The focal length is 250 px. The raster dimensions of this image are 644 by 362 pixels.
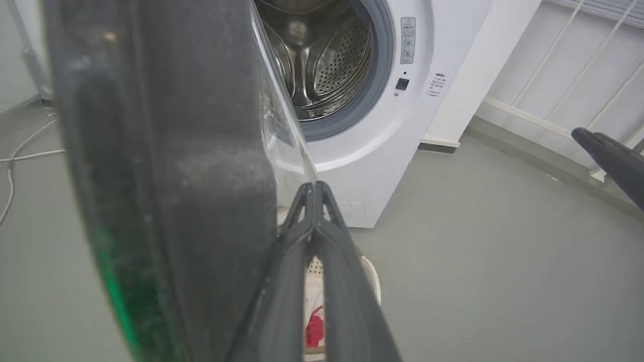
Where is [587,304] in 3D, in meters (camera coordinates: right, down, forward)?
(0.895, 0.441, 0.763)

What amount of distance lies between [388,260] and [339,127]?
447 millimetres

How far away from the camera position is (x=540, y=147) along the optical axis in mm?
1641

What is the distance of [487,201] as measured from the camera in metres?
1.103

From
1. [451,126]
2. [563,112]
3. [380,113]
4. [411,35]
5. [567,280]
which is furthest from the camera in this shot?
[563,112]

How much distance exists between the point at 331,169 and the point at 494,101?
1602 mm

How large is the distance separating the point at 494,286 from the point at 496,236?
24.9 centimetres

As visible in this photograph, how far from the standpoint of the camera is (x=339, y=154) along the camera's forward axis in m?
0.610

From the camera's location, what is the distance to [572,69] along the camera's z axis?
1.382 meters

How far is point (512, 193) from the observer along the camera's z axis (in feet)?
3.944

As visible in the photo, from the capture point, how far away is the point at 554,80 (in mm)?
1474

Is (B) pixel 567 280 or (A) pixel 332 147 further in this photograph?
(B) pixel 567 280

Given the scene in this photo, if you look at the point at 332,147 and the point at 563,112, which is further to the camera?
the point at 563,112

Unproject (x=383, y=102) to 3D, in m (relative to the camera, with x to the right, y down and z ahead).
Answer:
(0.138, -0.156, 0.541)

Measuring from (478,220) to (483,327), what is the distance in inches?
18.08

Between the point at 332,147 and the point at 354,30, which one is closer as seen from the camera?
the point at 332,147

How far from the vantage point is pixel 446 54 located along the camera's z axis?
467 millimetres

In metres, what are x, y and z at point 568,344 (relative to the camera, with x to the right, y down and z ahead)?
(0.708, 0.488, 0.646)

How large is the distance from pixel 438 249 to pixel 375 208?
299 millimetres

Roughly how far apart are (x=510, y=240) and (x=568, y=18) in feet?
4.587

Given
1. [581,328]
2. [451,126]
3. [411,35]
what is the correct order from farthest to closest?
[451,126] > [581,328] > [411,35]

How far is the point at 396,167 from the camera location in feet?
2.083

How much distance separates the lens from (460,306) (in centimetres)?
67.9
